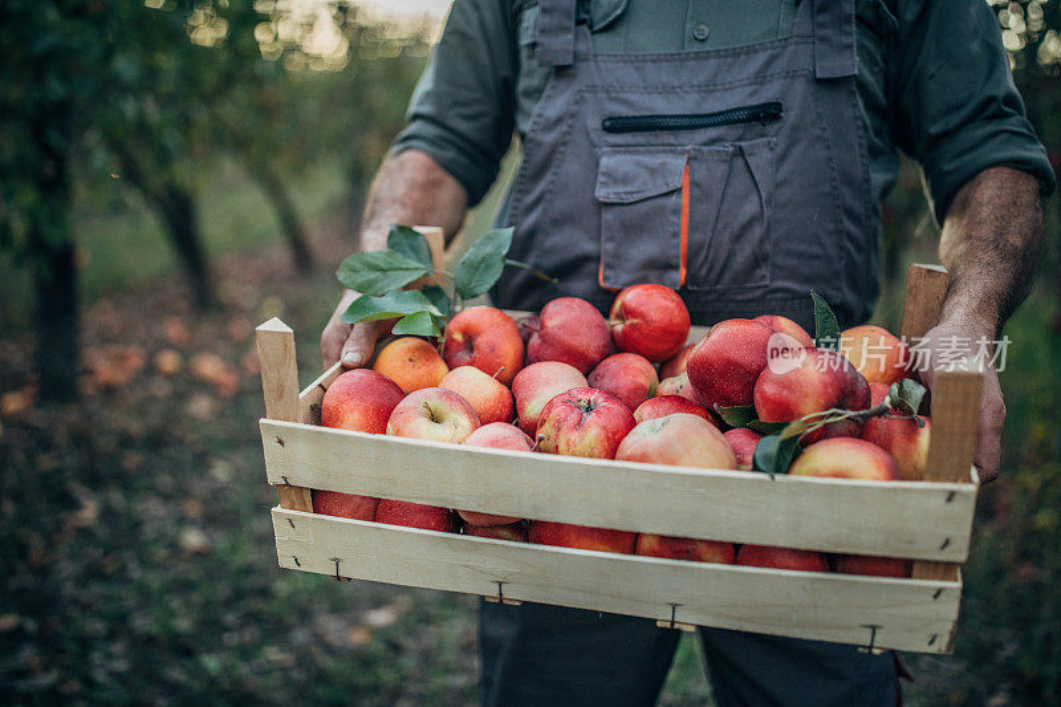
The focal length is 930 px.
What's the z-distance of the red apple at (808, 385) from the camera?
65.8 cm
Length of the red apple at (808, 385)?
8.0 cm
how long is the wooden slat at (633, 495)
47.4 cm
